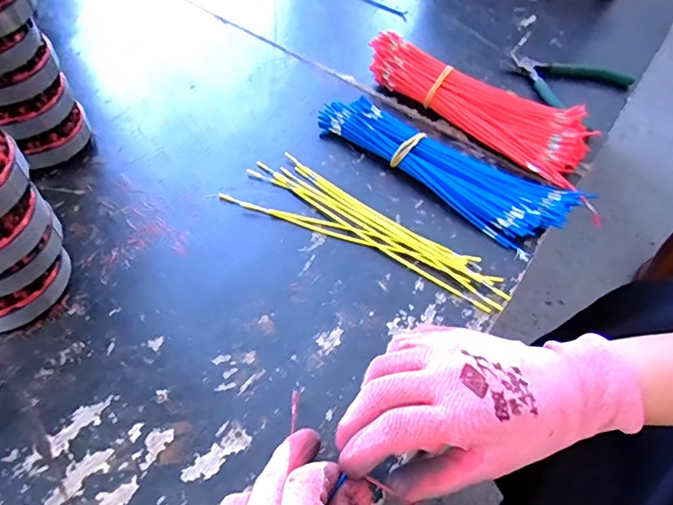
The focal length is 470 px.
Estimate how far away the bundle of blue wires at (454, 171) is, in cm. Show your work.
Edges: (317, 120), (563, 225)
Physical size: about 26.5 cm
Apparent size = sqrt((563 - 317)^2 + (225 - 120)^2) = 267 px
Depth = focal length * physical size / apparent size = 470 * 26.5 / 267 = 46.6 cm
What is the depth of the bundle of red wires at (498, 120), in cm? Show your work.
Edges: (372, 56), (588, 152)
Physical size: about 25.6 cm
Apparent size = sqrt((588 - 372)^2 + (152 - 56)^2) = 236 px
Depth = focal length * physical size / apparent size = 470 * 25.6 / 236 = 51.0 cm
